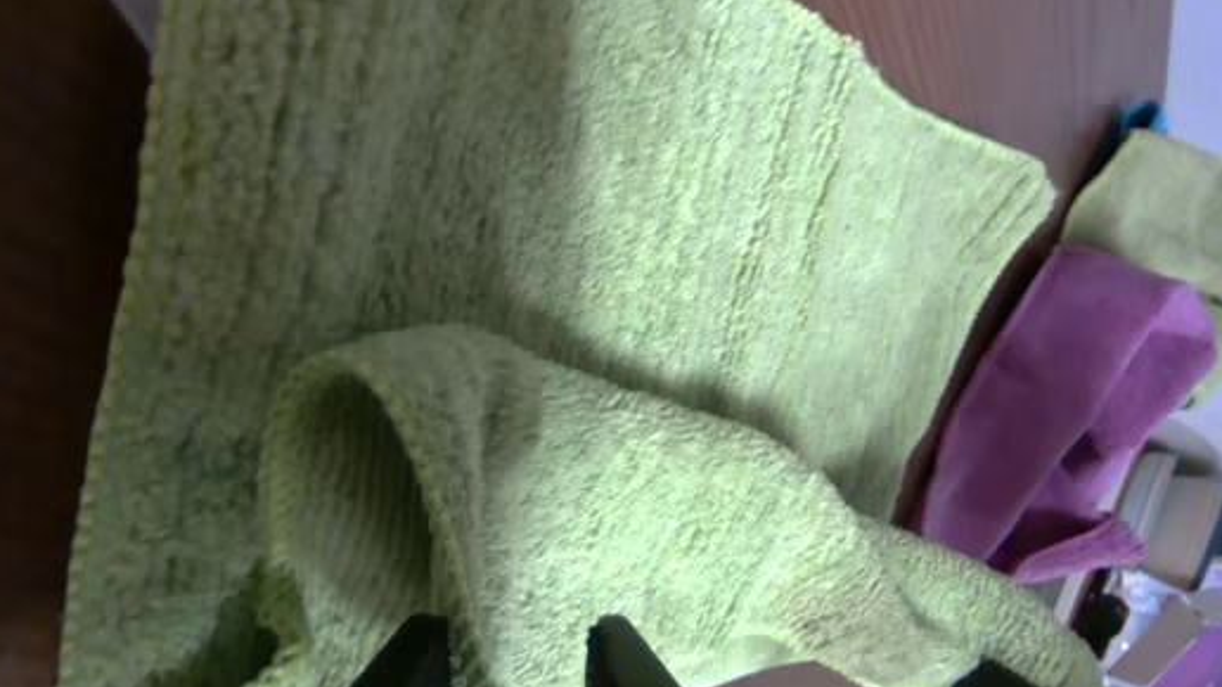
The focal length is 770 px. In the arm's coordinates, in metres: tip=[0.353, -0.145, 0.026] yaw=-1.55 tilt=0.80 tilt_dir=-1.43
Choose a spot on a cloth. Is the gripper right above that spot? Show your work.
Cloth: pixel (1097, 363)
Spot straight below the gripper: (479, 636)
Offset right in the picture ≈ 0.346 m
Offset up in the picture ≈ -0.043 m, after correcting for the viewing angle (in raw pixels, the point is above the landing spot)
Picture right, in the arm's axes = (cos(yaw), sin(yaw)) = (cos(-1.55), sin(-1.55)) = (0.021, -1.000)
Picture up, in the arm's axes = (-sin(yaw), cos(yaw)) = (1.000, 0.021)
Move = offset right * picture right + offset up * picture up = 0.346 * (0.021, -1.000) + (-0.043) * (1.000, 0.021) = (-0.036, -0.347) m
Target = tip + move = (0.353, -0.145) + (-0.036, -0.347) = (0.317, -0.492) m
Length of the move = sqrt((-0.036)^2 + (-0.347)^2) = 0.349 m
Lined up (within 0.02 m)? 0.349 >= 0.02, so no
